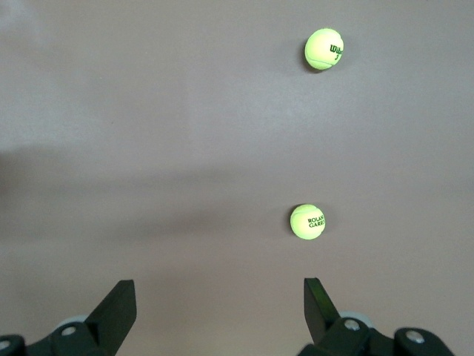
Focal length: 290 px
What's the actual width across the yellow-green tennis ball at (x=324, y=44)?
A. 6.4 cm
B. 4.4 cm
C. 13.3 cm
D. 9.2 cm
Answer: A. 6.4 cm
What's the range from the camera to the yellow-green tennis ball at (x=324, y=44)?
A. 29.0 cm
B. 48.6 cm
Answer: B. 48.6 cm
